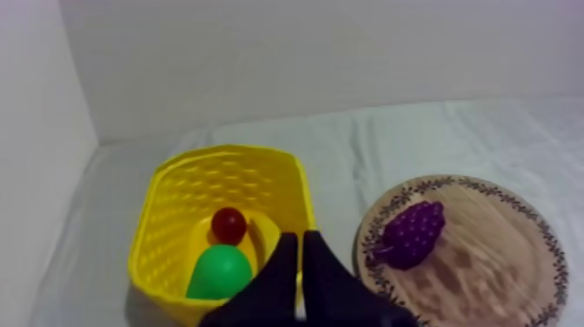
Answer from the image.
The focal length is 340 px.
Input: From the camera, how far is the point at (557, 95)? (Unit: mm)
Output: 693 mm
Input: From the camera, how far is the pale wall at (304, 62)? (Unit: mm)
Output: 641 mm
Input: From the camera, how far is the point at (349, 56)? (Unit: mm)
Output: 642 mm
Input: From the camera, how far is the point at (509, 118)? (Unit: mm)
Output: 625 mm
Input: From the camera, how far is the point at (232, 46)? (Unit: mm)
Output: 609 mm
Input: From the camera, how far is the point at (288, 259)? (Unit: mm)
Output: 95 mm
